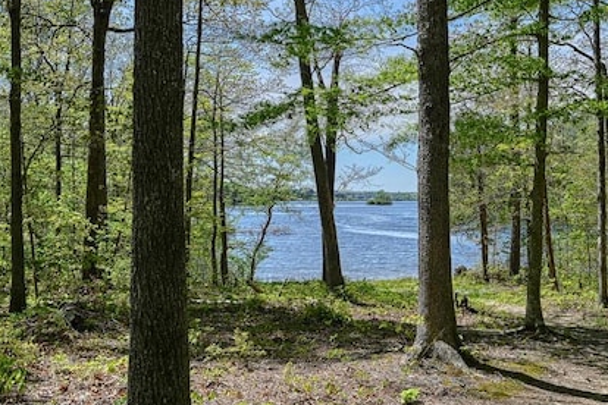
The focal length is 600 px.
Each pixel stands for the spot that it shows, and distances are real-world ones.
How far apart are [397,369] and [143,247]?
4.19 metres

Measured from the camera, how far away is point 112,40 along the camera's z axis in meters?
18.3

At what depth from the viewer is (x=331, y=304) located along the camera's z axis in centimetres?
1212

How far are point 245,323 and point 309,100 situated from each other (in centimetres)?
385

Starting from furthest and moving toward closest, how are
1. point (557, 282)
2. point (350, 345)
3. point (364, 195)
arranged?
point (364, 195) > point (557, 282) > point (350, 345)

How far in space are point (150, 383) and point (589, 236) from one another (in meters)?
20.1

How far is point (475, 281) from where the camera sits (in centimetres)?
2076

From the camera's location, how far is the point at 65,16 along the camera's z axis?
12.9 meters

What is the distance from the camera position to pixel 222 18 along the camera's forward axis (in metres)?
16.1

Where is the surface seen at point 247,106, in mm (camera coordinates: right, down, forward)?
(-1805, -3097, 19540)

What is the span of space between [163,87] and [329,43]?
4.87m

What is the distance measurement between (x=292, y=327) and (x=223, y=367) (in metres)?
2.86

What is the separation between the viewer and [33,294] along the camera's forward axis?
11.9m

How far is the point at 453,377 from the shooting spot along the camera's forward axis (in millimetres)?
6566

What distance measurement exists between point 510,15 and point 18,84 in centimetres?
751

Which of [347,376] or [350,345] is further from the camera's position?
[350,345]

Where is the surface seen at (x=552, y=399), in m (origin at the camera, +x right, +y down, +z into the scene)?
(2.62, 2.08, 6.16)

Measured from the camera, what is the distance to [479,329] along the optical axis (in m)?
9.83

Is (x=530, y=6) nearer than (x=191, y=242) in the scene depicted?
Yes

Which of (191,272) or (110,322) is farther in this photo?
(191,272)

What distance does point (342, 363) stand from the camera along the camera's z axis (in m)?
7.34

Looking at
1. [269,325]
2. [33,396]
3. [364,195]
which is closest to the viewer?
[33,396]

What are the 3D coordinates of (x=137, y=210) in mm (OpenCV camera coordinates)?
(-971, 48, 3576)
